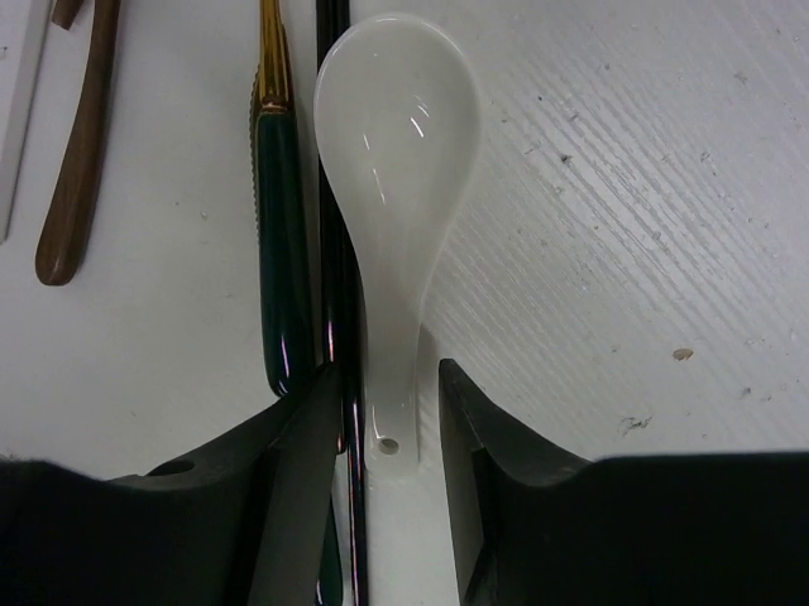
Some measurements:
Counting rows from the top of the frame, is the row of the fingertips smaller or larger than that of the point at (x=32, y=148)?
larger
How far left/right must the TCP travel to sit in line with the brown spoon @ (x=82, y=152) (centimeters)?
left 8.9
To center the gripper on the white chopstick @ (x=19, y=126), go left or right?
left
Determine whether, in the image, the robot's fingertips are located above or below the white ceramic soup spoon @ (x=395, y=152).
below
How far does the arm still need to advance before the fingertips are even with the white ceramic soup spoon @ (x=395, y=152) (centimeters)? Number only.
4.1
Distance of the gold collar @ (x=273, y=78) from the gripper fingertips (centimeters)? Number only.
8.8
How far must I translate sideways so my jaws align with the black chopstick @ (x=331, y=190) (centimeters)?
left 1.6
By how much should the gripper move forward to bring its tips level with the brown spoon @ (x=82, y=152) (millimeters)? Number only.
47
